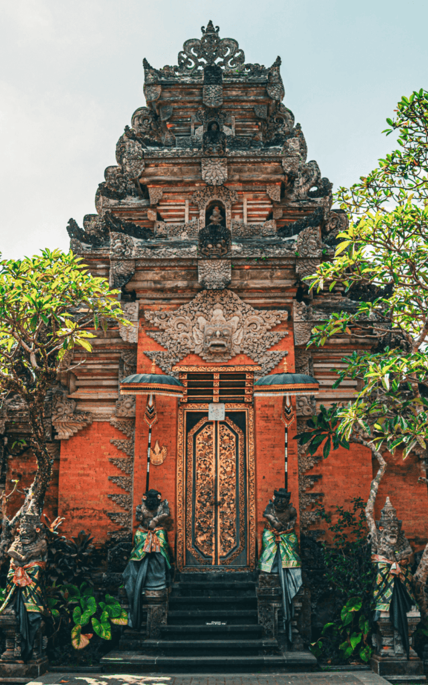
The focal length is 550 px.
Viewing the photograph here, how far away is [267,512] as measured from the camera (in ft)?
30.3

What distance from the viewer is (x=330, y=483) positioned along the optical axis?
10297mm

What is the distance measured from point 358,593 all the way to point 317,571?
2.91 feet

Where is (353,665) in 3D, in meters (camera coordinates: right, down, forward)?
(2.16, 5.00, 8.55)

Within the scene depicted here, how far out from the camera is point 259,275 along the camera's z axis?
35.0 ft

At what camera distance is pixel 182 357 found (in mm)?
10484

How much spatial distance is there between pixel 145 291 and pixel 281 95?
6494mm

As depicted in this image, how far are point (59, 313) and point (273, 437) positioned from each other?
436 cm

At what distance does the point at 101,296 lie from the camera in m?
9.51

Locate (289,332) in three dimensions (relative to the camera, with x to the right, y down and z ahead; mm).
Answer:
(1442, -199, 10594)

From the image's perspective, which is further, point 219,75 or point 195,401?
point 219,75

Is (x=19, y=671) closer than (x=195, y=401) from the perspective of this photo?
Yes

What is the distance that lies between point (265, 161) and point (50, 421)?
274 inches

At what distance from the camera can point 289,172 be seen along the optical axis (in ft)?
40.0

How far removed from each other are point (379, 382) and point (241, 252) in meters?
3.54

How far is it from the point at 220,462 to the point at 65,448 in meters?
2.96

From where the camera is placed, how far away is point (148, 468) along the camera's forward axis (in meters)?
9.87

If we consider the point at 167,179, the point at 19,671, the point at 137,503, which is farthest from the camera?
the point at 167,179

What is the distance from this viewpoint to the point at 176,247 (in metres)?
10.7

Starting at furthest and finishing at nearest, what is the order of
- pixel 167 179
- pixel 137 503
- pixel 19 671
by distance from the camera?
pixel 167 179
pixel 137 503
pixel 19 671

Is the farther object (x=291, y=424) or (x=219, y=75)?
(x=219, y=75)

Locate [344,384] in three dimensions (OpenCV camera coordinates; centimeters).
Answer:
(262, 85, 1109)

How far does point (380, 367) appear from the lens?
7797mm
